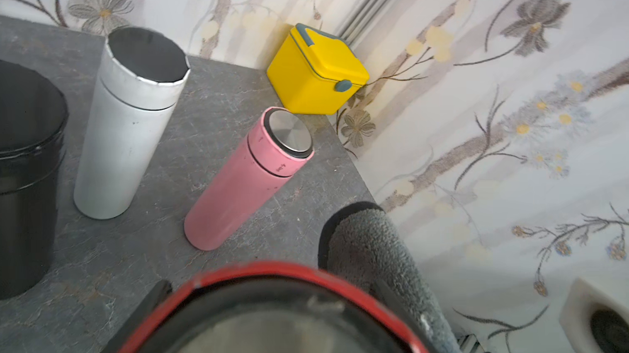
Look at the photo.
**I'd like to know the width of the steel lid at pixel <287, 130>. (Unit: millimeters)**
55 mm wide.

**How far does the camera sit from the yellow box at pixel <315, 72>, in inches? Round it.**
About 25 in.

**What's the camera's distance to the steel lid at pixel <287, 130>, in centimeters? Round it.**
About 27 cm.

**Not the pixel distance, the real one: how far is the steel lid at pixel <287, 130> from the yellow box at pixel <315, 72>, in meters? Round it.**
That's roughly 0.39 m.

